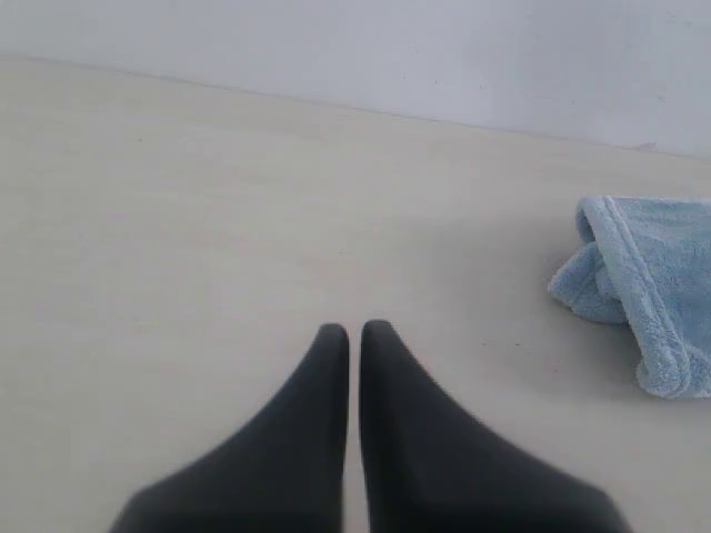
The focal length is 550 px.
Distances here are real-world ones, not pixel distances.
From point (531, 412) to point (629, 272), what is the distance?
0.105 meters

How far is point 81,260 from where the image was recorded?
0.388 metres

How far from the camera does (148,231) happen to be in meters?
0.424

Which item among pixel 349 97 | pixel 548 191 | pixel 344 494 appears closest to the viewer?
pixel 344 494

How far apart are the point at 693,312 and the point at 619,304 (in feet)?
0.186

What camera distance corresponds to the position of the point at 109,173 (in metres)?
0.482

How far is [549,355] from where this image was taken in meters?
0.370

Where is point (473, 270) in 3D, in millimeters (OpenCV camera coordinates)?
(96, 23, 436)

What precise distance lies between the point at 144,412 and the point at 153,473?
0.037m

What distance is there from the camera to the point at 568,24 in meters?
0.581

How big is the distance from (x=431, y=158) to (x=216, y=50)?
0.920 feet

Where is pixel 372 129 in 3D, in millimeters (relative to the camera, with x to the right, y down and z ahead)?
(22, -130, 629)

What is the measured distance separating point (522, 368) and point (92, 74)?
57.9cm

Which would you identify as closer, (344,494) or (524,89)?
(344,494)

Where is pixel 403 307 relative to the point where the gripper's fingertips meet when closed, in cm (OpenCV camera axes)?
(3.5, 1.5, 27.2)

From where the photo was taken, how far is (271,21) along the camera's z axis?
1.999ft

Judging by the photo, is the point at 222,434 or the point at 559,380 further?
the point at 559,380

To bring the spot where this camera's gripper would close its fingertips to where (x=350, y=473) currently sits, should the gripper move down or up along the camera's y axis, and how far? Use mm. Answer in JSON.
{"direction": "down", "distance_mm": 88}

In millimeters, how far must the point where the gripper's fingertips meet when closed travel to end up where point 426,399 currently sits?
39

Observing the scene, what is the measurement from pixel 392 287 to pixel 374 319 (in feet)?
0.133

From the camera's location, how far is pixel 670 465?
31.3 centimetres

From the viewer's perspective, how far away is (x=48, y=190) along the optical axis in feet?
1.477

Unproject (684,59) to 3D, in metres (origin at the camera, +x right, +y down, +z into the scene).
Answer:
(0.355, -0.195, 0.591)

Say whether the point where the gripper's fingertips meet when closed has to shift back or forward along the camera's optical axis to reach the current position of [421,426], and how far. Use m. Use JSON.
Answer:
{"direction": "back", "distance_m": 0.046}

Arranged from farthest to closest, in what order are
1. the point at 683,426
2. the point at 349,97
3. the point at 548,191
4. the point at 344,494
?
the point at 349,97 → the point at 548,191 → the point at 683,426 → the point at 344,494

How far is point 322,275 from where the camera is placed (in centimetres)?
40.7

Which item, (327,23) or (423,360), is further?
(327,23)
